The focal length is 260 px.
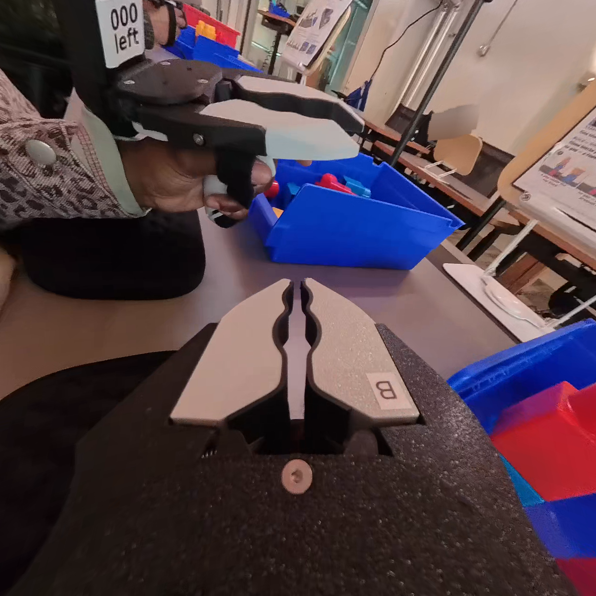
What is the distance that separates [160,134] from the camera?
14.9 cm

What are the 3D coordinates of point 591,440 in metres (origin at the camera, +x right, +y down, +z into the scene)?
(0.118, 0.058, 0.102)

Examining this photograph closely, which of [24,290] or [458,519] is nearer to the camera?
[458,519]

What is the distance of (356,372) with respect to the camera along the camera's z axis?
0.076m

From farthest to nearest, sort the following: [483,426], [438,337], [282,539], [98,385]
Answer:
[438,337] > [483,426] > [98,385] > [282,539]

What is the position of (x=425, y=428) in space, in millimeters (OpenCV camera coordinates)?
(31, 32, 62)

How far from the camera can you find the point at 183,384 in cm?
7.2

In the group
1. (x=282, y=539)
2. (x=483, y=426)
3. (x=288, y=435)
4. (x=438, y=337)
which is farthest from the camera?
(x=438, y=337)

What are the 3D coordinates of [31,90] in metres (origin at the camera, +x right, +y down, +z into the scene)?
(-0.658, -0.512, 0.652)

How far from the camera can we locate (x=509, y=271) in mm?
2296

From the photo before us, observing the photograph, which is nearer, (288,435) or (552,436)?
(552,436)

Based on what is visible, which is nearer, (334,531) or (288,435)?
(334,531)

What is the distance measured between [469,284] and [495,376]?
1.162 feet

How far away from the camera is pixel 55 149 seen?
0.164 meters

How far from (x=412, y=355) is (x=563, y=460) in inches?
3.83

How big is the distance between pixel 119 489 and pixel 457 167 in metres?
2.295

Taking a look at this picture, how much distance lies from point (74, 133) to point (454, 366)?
395 mm

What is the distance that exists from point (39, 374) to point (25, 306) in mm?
54

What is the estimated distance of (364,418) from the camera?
0.064 meters

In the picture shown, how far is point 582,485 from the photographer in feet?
0.350

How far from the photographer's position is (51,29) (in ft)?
1.998

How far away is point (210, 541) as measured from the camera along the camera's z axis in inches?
1.65

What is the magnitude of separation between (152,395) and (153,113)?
0.152 metres
